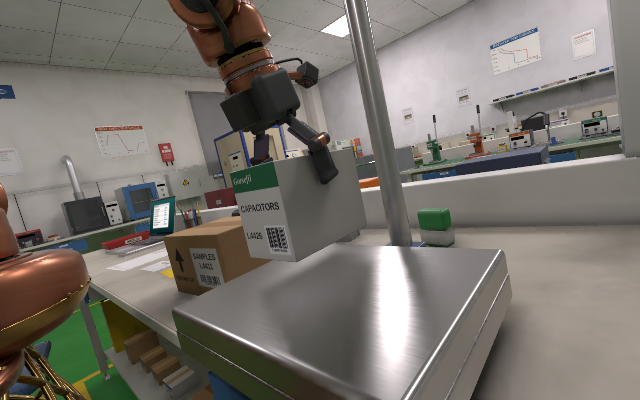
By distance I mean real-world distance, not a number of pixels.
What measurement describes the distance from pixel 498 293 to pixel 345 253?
0.185m

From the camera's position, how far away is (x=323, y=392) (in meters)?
0.173

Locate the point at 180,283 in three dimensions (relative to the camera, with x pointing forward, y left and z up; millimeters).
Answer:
(638, 304, -182)

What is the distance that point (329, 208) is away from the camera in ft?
1.163

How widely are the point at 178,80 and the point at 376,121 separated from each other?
5.478 metres

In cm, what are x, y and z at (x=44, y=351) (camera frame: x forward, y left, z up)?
(123.0, 115.9, -63.7)

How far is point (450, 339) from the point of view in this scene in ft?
0.615

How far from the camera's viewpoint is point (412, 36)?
17.391ft

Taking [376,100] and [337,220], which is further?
[376,100]

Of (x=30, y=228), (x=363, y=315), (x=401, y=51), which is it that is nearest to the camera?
(x=363, y=315)

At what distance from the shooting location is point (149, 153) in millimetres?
4505

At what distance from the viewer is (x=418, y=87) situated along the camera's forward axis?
543.4cm

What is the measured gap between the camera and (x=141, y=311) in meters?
0.589

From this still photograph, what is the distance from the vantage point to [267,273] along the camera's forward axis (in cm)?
39.2

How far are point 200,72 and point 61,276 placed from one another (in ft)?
17.836

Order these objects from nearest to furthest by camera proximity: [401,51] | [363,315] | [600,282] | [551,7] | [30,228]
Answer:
[363,315] → [600,282] → [30,228] → [551,7] → [401,51]

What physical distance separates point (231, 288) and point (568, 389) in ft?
1.090

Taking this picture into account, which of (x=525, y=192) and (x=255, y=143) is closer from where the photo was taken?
(x=255, y=143)

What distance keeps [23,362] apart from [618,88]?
0.925 metres

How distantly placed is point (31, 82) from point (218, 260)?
15.934 ft

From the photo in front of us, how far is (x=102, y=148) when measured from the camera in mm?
4079

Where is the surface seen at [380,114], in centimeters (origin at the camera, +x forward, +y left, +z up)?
(41.3, -8.5, 12.1)

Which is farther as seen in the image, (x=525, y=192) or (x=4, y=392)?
(x=525, y=192)
